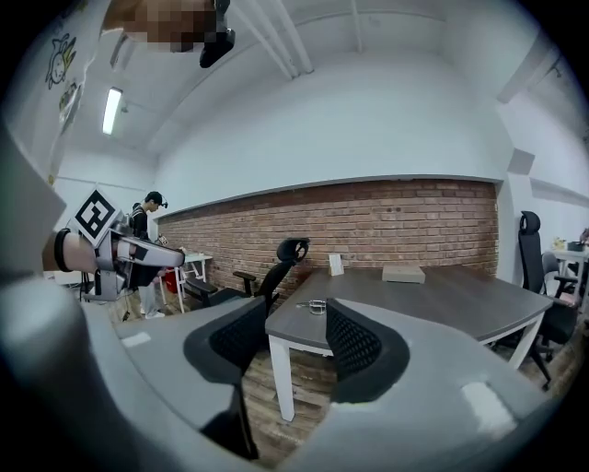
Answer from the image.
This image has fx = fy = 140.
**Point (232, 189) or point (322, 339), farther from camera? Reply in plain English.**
Out of point (232, 189) and point (322, 339), the one further from the camera is point (232, 189).

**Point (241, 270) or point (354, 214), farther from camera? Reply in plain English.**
Out of point (241, 270) and point (354, 214), the one further from the camera is point (241, 270).

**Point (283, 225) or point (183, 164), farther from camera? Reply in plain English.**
Out of point (283, 225) and point (183, 164), the one further from the camera is point (183, 164).

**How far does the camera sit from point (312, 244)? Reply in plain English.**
The camera is separated from point (312, 244) by 115cm.

